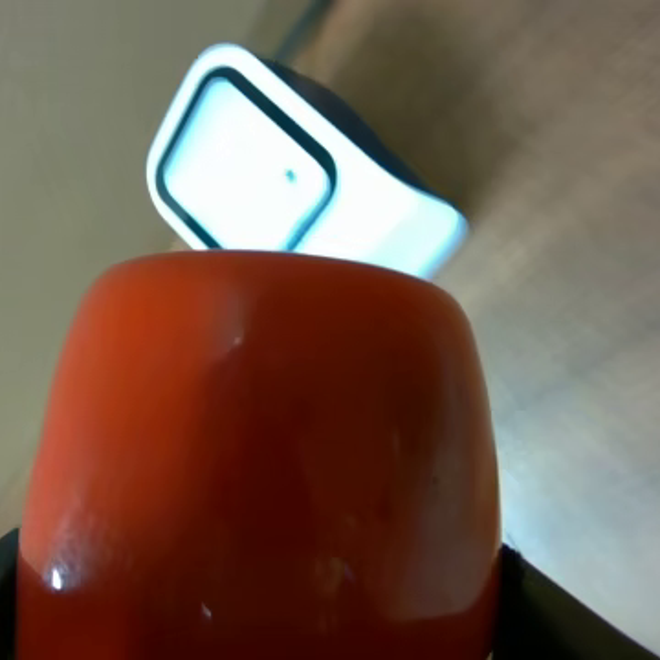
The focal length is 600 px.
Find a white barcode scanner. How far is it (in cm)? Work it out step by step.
Position in the image: (275, 175)
Edge pixels: (163, 119), (443, 259)
Size in the image = sqrt((443 - 163)**2 + (259 - 119)**2) = 313 px
Physical size ~ 14.4 cm
Depth = focal length * physical size / size in the image = 600 * 14.4 / 313 = 27.6 cm
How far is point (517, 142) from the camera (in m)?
0.248
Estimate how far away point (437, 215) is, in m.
0.243
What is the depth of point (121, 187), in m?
0.365
